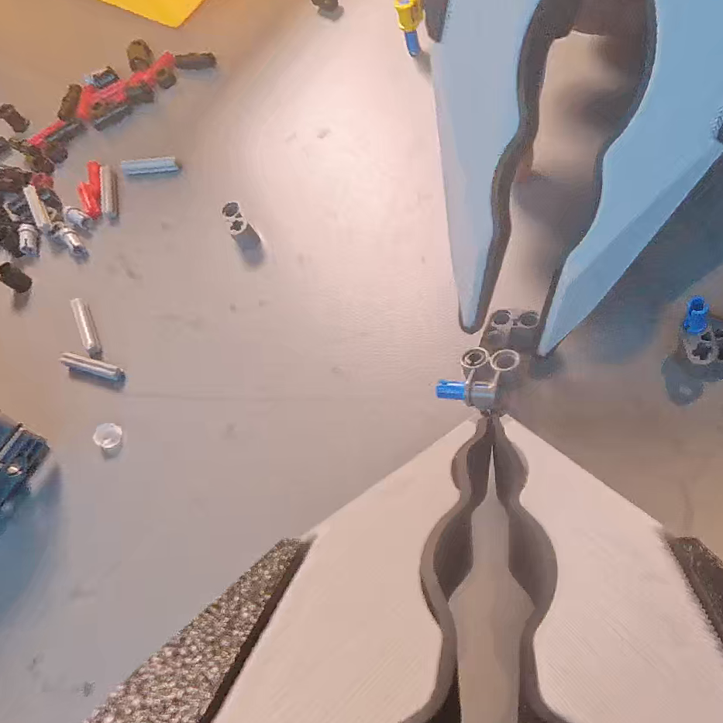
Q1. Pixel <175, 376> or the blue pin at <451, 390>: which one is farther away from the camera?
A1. pixel <175, 376>

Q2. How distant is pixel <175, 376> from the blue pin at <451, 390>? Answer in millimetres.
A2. about 99mm

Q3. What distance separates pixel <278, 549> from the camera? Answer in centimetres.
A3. about 9.6cm

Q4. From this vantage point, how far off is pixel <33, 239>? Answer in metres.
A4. about 0.278m

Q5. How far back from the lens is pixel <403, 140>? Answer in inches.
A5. about 9.5in

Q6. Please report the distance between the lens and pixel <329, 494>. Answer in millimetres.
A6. about 181mm

